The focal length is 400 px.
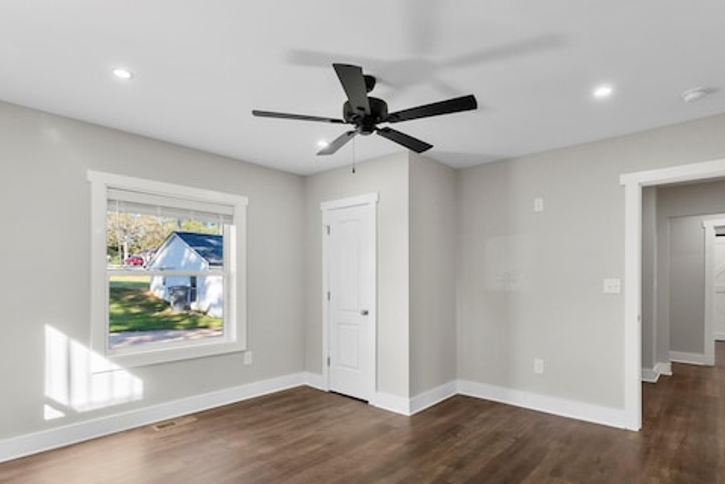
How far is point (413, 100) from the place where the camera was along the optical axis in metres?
2.93

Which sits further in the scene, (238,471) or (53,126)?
(53,126)

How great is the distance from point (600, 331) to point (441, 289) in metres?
1.56

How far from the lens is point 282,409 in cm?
397

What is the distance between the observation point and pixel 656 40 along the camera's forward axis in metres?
2.18

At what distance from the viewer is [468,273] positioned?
14.9 ft

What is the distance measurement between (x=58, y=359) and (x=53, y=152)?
162 cm

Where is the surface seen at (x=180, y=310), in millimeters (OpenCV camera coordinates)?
(-1850, 719, 4105)

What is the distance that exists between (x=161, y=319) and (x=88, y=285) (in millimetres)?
784

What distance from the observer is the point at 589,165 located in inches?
148

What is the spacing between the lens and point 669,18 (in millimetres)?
2001

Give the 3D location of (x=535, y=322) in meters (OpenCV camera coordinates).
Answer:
(1.76, 0.84, 4.01)

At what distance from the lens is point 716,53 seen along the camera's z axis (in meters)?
2.29

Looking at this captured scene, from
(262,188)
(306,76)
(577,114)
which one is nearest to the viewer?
(306,76)

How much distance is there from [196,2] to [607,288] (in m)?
3.73

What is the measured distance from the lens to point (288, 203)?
16.1 feet

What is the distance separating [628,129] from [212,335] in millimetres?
4403

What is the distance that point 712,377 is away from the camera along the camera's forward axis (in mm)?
4967

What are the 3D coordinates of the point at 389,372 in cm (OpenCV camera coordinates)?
(28, 135, 401)

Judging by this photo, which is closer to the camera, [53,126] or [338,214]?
[53,126]

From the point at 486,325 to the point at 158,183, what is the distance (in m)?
3.61

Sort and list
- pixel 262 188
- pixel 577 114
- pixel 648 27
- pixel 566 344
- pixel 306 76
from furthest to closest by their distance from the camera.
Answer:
pixel 262 188 → pixel 566 344 → pixel 577 114 → pixel 306 76 → pixel 648 27

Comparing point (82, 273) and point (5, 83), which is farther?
point (82, 273)
